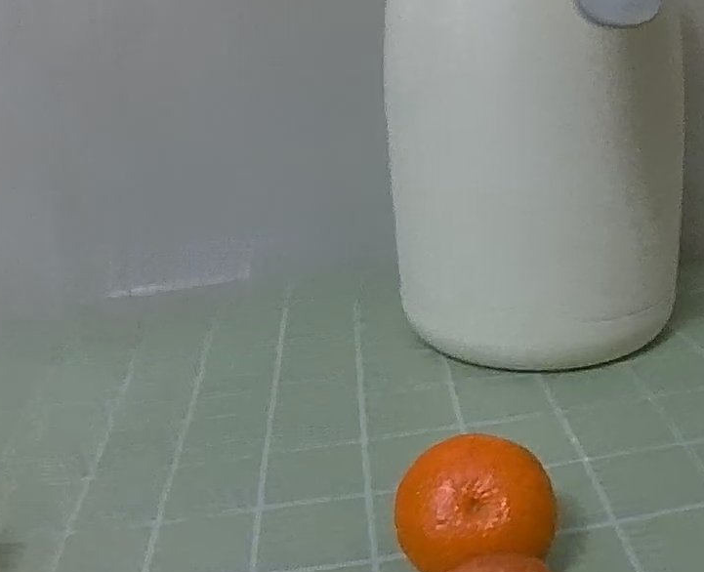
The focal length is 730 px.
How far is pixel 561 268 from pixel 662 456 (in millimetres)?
81

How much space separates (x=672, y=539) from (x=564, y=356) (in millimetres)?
105

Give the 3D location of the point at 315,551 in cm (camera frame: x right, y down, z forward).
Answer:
(-1.2, 7.6, 20.3)

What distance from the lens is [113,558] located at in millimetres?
213

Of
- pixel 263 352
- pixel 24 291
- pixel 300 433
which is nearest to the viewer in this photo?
pixel 300 433

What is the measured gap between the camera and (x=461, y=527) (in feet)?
0.528

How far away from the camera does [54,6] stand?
352 millimetres

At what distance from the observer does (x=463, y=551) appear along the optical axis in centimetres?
15.9

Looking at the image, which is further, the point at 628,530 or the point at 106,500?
the point at 106,500

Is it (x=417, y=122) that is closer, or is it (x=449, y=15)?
(x=449, y=15)

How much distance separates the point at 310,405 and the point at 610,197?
0.140 m

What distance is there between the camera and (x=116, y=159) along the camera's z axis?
0.379m

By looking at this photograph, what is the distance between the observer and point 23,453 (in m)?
0.287

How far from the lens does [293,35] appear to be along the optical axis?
0.356 meters

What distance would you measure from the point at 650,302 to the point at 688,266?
12.0 cm

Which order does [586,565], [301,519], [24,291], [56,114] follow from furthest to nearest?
[24,291] > [56,114] > [301,519] > [586,565]

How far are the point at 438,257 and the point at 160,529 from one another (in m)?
0.147

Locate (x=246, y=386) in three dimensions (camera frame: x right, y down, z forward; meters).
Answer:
(-0.046, 0.042, 0.311)

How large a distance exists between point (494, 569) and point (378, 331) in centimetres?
21.2

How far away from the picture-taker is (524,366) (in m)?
0.283

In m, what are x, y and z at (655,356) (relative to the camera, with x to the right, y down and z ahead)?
(0.126, 0.027, 0.286)

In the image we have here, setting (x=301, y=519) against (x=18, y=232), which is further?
(x=18, y=232)

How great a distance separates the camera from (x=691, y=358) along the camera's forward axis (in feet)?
0.914
